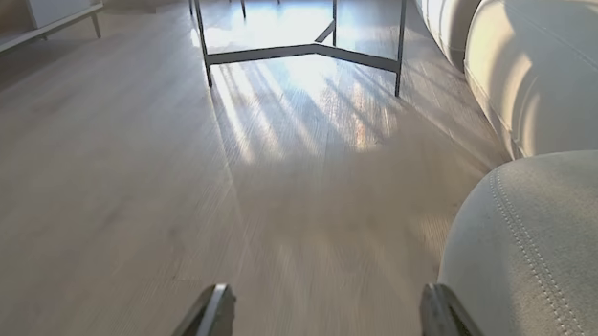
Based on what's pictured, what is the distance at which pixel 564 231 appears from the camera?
35.6 cm

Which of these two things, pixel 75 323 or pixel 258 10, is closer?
pixel 75 323

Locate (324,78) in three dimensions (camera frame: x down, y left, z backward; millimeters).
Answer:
(-348, -104, -1911)

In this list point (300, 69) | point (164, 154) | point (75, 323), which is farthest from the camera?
point (300, 69)

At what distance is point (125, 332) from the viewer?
76.1 centimetres

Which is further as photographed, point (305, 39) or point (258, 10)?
point (258, 10)

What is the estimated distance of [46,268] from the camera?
0.933m

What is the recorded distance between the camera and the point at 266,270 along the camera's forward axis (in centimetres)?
87.7

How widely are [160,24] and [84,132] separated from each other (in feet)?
5.461

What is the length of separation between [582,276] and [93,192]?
44.70 inches

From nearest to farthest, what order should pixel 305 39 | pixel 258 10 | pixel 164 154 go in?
pixel 164 154 < pixel 305 39 < pixel 258 10

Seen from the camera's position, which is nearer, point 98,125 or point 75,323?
point 75,323

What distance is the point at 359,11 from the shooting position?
2.982 metres

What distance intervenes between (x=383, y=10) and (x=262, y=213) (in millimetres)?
2303

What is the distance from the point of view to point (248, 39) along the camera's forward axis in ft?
8.174

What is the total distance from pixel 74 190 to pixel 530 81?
111.4 centimetres

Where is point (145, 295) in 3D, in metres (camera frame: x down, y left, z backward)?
(0.230, 0.276, -0.841)

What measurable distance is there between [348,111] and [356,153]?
0.317m

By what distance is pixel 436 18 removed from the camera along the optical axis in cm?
212.2

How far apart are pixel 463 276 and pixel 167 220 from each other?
2.475ft

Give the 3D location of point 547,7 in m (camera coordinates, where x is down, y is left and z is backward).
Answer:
(-0.378, -0.587, -1.122)

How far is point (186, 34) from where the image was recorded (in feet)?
8.969

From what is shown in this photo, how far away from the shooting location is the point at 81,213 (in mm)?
1107
